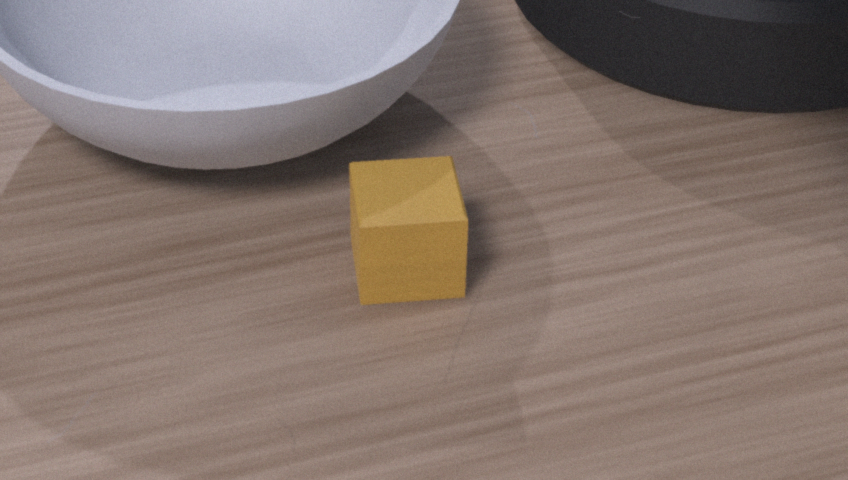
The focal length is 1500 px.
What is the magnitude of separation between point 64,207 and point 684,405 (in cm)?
16.2

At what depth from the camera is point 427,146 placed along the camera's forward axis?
401 mm

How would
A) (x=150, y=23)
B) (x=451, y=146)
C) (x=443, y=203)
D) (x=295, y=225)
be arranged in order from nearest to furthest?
(x=443, y=203) → (x=295, y=225) → (x=451, y=146) → (x=150, y=23)

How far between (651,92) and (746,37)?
0.110 feet

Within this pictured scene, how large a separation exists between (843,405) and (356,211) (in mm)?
116

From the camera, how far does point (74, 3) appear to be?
0.42m

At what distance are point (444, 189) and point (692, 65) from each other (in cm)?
9.8

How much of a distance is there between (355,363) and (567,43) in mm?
138

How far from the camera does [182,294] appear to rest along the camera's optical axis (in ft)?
1.16

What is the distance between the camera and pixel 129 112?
344mm

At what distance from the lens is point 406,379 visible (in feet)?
1.09

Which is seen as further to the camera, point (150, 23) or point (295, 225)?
point (150, 23)

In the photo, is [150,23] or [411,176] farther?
[150,23]

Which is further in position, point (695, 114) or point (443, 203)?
point (695, 114)

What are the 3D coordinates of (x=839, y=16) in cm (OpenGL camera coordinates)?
(10.9, 5.9, -39.5)

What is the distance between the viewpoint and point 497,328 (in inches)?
13.61

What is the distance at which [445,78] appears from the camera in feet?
1.40

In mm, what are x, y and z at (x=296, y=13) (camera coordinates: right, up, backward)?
(-37, 66, -439)

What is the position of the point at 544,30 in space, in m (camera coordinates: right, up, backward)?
(0.035, 0.061, -0.437)

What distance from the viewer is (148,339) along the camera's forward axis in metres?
0.34

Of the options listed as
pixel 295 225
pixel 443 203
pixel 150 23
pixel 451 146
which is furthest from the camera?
pixel 150 23

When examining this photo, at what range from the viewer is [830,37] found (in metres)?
0.40

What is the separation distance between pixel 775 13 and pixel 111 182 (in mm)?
179
